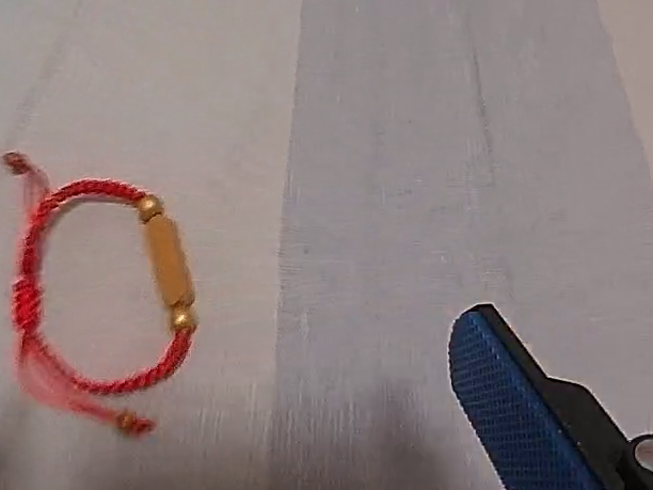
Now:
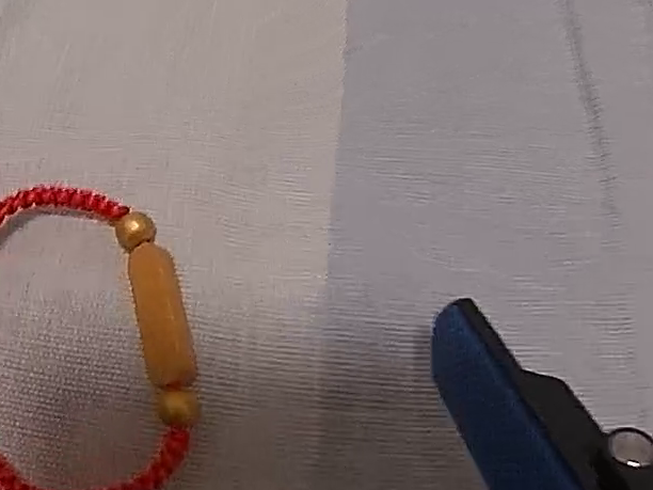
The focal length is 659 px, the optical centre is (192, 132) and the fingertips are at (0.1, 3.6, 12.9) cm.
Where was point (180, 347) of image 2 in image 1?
[182, 280]
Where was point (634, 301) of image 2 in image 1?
[516, 256]
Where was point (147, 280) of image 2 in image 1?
[159, 239]
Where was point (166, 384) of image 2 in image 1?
[173, 304]
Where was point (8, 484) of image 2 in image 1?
[66, 378]
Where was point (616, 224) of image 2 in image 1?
[502, 201]
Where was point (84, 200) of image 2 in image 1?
[115, 188]
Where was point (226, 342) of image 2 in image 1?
[214, 277]
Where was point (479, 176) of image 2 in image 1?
[398, 166]
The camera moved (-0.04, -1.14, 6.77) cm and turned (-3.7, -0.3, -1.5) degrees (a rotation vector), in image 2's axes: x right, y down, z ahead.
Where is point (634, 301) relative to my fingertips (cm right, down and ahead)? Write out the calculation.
In image 1: (516, 256)
Lens distortion: too large to triangulate
Estimated depth ~ 12.9 cm
Right of the camera ~ 10.7 cm
Down from the camera ~ 4.1 cm
From the fingertips = (right, down, depth) - fingertips = (10.7, 4.1, 12.9) - (0.1, 3.6, 12.9) = (10.6, 0.5, 0.0) cm
Between the fingers? no
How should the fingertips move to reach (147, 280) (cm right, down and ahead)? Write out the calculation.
In image 1: (159, 239)
Lens distortion: small
Without the rotation = (159, 239) rotated by (3.7, 0.3, 1.5) degrees = (161, 195)
Disparity in y = 195 - 280 = -85 px
Pixels from centre = 195 - 132 = 63 px
Depth = (focal length * move down - pixels from centre * move ahead) / disparity = (659 * (-1.14) - 63 * 6.77) / (-85) = (-751.26 - 426.51) / (-85) = -1177.77 / (-85) = 13.9 cm
Right of the camera = (x - centre x) * depth / focal length = (147 - 192) * 13.9 / 659 = -0.9 cm
Down from the camera = (y - centre y) * depth / focal length = (280 - 132) * 13.9 / 659 = 3.1 cm
From the fingertips = (right, down, depth) - fingertips = (-0.9, 3.1, 13.9) - (0.1, 3.6, 12.9) = (-1.0, -0.5, 1.0) cm
Between the fingers? maybe
